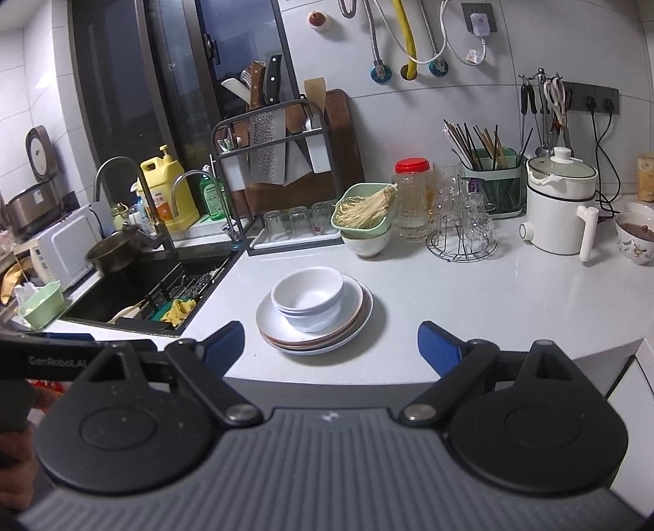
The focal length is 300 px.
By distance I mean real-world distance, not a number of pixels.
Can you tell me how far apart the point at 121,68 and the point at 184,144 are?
20.22 inches

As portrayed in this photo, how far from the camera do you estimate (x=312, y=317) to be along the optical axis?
440 millimetres

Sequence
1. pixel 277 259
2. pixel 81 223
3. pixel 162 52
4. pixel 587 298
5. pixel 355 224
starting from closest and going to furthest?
pixel 587 298
pixel 355 224
pixel 277 259
pixel 162 52
pixel 81 223

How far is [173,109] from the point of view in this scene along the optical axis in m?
0.971

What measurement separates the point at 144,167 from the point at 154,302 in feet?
1.766

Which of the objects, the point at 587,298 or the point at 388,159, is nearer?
the point at 587,298

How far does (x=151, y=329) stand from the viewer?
0.590 meters

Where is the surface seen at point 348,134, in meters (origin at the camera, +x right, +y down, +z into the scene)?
(0.044, -0.302, 0.742)

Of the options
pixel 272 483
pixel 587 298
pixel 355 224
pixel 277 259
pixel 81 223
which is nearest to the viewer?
pixel 272 483

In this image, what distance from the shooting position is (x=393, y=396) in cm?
37.8

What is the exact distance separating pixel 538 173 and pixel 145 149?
4.414 ft

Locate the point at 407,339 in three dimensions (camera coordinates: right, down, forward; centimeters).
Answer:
(11.9, 13.7, 44.4)

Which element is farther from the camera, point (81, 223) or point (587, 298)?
point (81, 223)

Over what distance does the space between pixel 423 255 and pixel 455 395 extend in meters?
0.611

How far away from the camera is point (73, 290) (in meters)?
0.891

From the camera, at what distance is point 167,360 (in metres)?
0.076

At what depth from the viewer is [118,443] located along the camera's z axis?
37mm

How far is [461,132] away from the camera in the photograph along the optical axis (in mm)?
639

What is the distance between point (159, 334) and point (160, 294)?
30.0 centimetres

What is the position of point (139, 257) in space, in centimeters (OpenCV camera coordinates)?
(-76.4, 2.5, 102.8)

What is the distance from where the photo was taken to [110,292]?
0.988m

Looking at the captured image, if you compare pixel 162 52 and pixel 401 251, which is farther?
pixel 162 52

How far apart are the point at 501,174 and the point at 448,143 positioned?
0.579 ft
